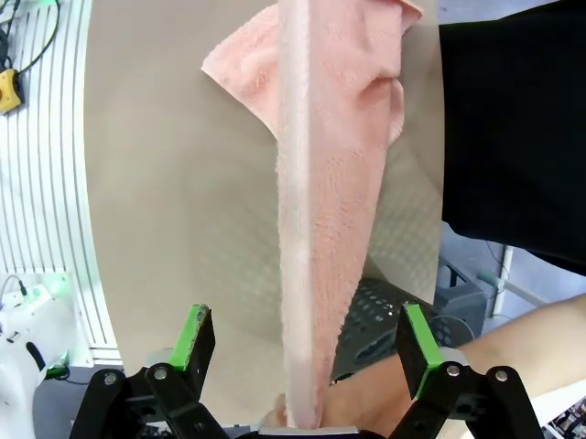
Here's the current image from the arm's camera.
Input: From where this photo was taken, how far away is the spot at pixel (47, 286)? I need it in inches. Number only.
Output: 22.5
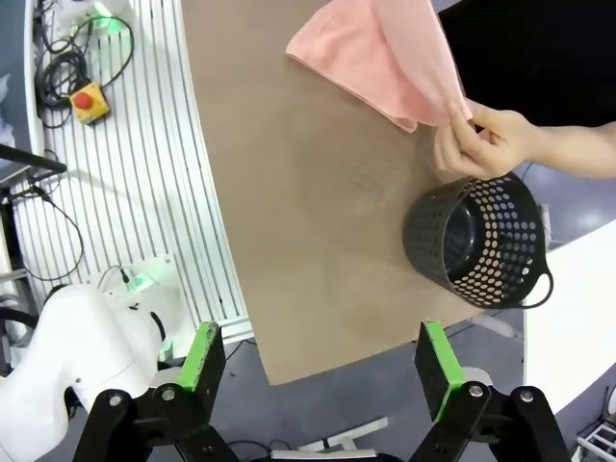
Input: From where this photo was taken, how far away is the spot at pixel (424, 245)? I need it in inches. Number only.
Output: 23.0
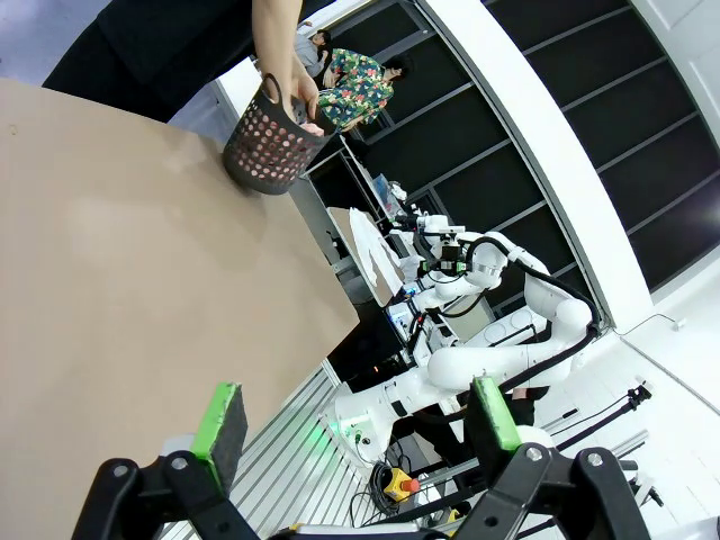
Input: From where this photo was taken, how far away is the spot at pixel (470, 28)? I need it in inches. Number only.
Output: 163.6
